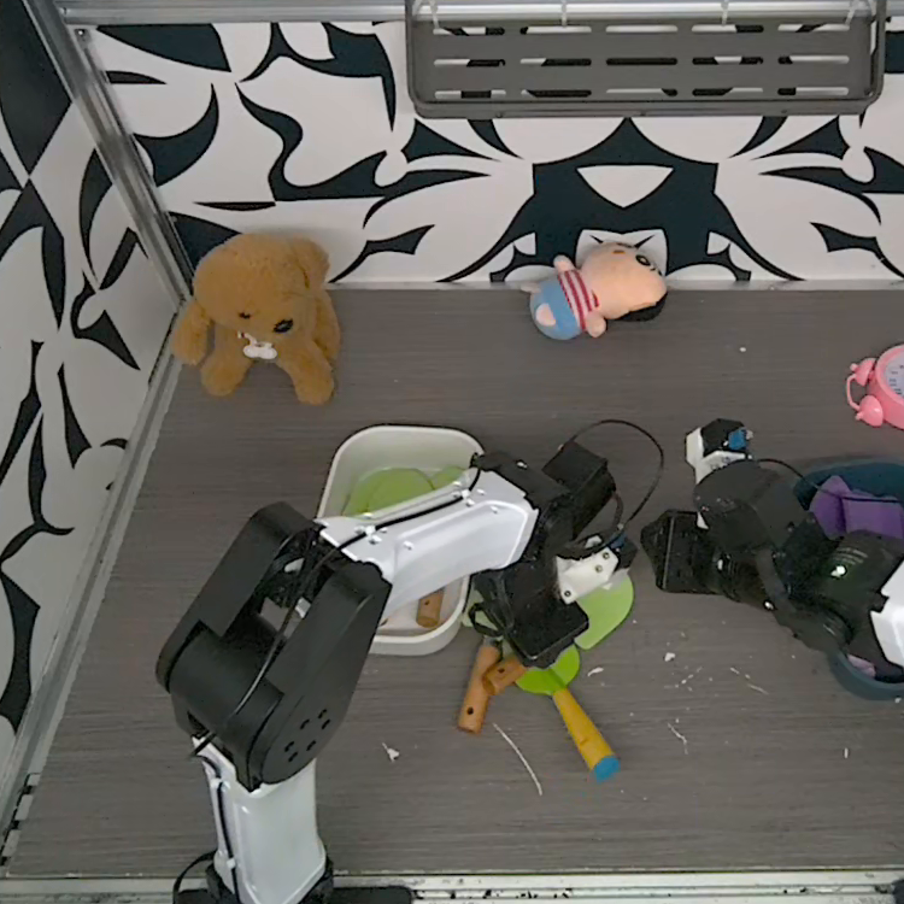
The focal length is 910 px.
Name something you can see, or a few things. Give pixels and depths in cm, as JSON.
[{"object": "purple scoop pink handle", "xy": [837, 510], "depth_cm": 95.7}, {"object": "brown teddy bear", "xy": [260, 297], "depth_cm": 97.1}, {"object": "small plush doll", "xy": [617, 281], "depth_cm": 113.4}]
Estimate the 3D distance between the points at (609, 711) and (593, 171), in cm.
63.7
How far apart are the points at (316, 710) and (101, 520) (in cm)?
72.9
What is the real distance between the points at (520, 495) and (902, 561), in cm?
26.6
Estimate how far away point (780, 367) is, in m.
1.15
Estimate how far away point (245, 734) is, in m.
0.48
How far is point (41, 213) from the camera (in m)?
0.96
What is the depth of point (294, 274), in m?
1.01
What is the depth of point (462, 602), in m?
0.58
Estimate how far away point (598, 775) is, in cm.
78.7
